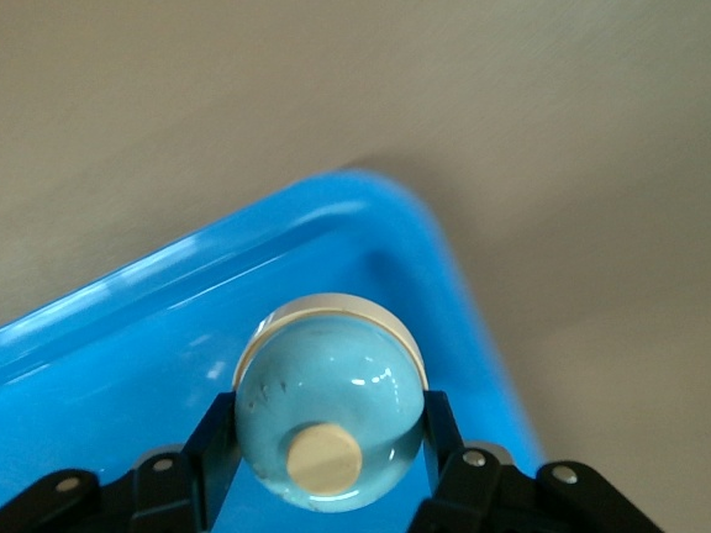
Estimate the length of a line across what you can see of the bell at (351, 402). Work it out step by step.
True span ≈ 5.4 cm
Edges: (235, 402), (424, 402)
Span in the image = 424 − 235 = 189 px
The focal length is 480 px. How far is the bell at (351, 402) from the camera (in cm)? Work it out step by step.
Depth = focal length × true span ÷ span in the image = 480 × 5.4 ÷ 189 = 13.7 cm
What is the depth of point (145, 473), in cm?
10.9
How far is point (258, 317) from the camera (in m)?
0.208
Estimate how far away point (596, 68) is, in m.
0.187
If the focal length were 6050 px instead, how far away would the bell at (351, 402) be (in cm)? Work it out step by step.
Depth = focal length × true span ÷ span in the image = 6050 × 5.4 ÷ 189 = 172.9 cm
